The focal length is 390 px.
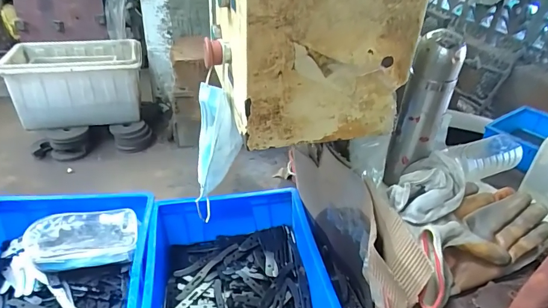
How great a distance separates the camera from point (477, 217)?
499mm

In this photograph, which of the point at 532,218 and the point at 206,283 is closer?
the point at 532,218

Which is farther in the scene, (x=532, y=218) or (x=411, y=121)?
(x=411, y=121)

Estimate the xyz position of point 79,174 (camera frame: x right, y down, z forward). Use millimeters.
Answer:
(-1033, 107, 2061)

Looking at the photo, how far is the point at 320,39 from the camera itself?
40.3 cm

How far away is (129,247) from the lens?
732mm

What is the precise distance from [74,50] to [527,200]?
230.7 centimetres

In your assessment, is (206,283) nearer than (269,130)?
No

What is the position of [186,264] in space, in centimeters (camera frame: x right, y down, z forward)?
(-17.0, 21.8, 75.9)

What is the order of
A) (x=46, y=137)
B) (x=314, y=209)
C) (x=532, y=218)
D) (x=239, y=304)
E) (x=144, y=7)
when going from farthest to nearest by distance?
(x=144, y=7) > (x=46, y=137) > (x=314, y=209) > (x=239, y=304) > (x=532, y=218)

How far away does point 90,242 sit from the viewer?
28.20 inches

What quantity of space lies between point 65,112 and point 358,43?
2.031 m

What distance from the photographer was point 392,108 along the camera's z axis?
484 mm

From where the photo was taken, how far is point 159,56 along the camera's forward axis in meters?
2.390

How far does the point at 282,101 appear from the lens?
0.438 metres

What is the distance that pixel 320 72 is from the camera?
0.427m

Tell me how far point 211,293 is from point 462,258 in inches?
17.16

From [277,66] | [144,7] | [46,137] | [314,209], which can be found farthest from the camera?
[144,7]

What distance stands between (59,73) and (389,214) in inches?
76.90

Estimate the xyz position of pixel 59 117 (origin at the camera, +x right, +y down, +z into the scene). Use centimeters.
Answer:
(-114.4, -19.7, 206.4)

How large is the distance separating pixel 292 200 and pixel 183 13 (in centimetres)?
178.5

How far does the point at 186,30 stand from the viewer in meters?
2.430

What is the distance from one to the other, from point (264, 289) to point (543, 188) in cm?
49.7
